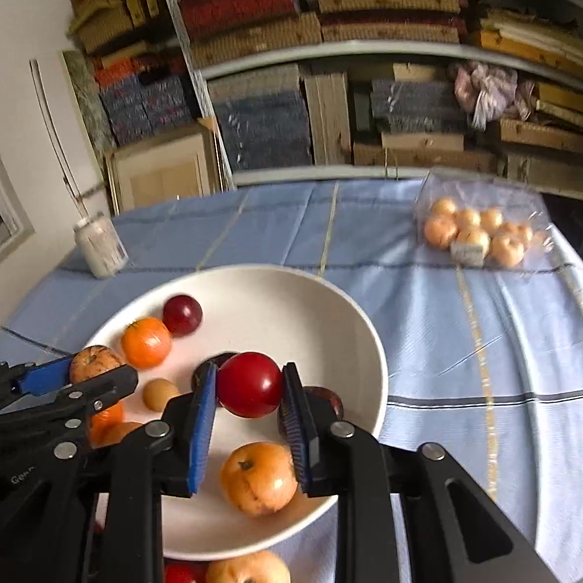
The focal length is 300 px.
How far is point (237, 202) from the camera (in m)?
0.524
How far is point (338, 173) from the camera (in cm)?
116.6
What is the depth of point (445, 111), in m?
0.804
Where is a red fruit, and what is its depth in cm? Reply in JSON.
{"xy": [249, 384], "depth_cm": 11.2}
